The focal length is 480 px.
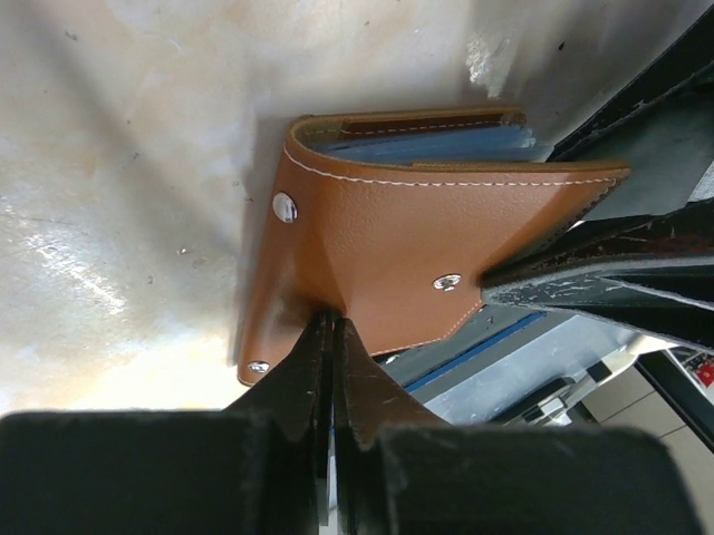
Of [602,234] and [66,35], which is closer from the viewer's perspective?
[66,35]

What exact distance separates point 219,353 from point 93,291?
0.058 metres

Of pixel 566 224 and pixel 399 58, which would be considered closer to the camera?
pixel 399 58

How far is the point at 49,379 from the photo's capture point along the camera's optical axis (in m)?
0.121

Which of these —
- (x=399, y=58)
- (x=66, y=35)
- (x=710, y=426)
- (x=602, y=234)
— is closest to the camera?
(x=66, y=35)

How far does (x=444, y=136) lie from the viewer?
111mm

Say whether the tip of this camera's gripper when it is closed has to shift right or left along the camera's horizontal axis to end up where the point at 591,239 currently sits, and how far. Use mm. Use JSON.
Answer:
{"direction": "right", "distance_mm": 67}

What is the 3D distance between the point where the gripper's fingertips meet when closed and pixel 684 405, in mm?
4932

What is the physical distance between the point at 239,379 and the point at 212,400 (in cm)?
2.1

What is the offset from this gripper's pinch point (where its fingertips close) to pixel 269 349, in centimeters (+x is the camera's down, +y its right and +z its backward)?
(0.6, -1.9, -0.1)

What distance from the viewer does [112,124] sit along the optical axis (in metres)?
0.077

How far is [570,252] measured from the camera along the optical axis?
0.127 meters

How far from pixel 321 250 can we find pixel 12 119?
6.4cm

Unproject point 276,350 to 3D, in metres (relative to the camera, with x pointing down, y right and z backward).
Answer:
(0.026, -0.026, -0.150)

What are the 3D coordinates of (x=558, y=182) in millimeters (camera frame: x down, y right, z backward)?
(-19, 44, -107)

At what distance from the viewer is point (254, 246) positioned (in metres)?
0.122

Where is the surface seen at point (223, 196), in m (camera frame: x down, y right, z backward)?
(-0.015, -0.029, -0.102)

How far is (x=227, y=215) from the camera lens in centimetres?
10.8

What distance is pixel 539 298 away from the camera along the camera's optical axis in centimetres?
14.4

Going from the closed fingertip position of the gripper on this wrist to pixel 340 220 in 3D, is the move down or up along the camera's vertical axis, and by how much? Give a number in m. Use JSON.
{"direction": "up", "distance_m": 0.030}

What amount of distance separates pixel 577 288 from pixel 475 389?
1.008 ft

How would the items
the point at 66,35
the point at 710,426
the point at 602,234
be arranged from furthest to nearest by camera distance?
1. the point at 710,426
2. the point at 602,234
3. the point at 66,35

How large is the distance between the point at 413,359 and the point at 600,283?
0.150 meters

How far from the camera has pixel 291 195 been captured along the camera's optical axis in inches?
3.98

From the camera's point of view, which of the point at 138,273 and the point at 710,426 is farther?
the point at 710,426

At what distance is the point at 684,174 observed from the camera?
0.136 meters

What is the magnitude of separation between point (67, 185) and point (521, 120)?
106 millimetres
